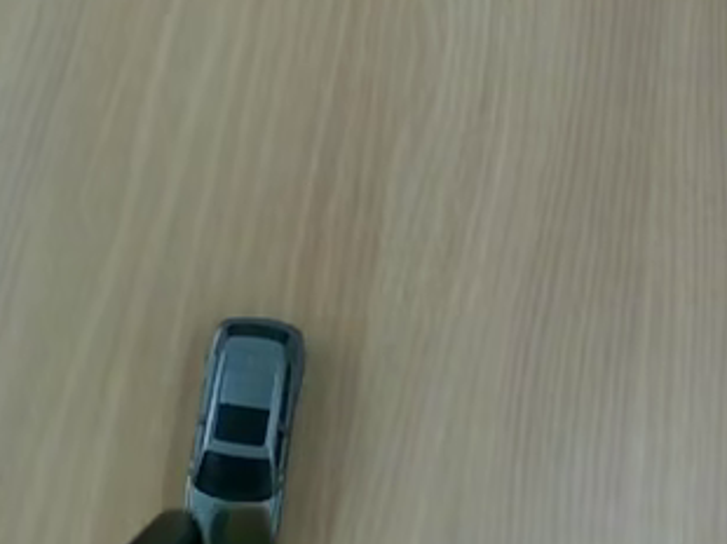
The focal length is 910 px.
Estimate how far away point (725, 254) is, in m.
0.286
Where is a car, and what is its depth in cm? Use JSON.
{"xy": [252, 376], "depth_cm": 24.4}
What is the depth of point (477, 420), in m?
0.267
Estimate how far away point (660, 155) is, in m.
0.292
